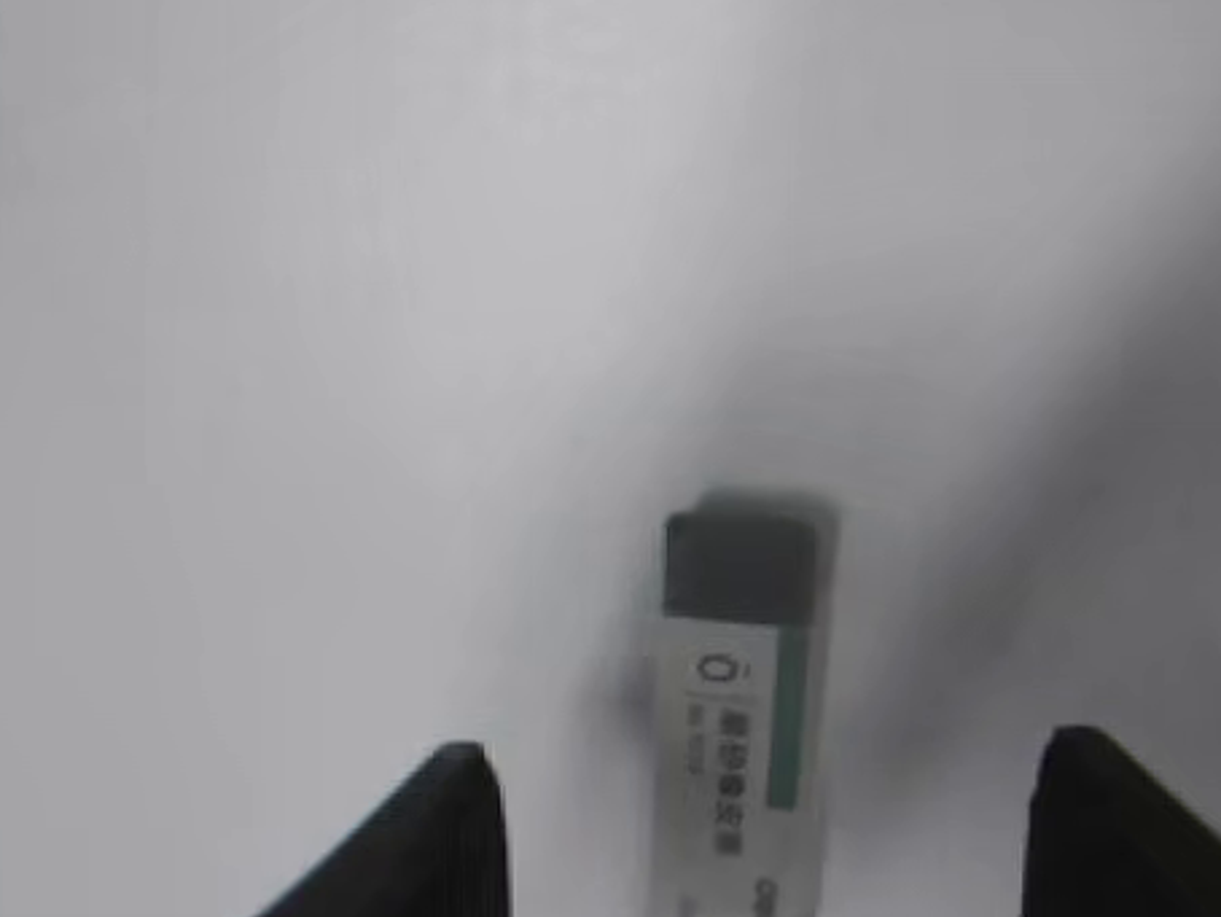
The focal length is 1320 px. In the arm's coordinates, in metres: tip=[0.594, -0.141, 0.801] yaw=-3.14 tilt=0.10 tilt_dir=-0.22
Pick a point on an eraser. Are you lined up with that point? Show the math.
Eraser: pixel (732, 775)
Where the gripper would land: (780, 760)
Gap right in the picture ≈ -0.005 m
Gap up in the picture ≈ -0.002 m
Picture right, in the arm's axes = (cos(yaw), sin(yaw)) = (cos(-3.14), sin(-3.14)) = (-1.000, -0.002)
Picture up, in the arm's axes = (-sin(yaw), cos(yaw)) = (0.002, -1.000)
Move = gap right × picture right + gap up × picture up = -0.005 × (-1.000, -0.002) + (-0.002) × (0.002, -1.000) = (0.005, 0.002) m
Goal = tip + move = (0.594, -0.141) + (0.005, 0.002) = (0.599, -0.139) m
Distance to move = √(0.005² + 0.002²) = 0.005 m
Lined up (within 0.02 m)? 0.005 < 0.02, so yes
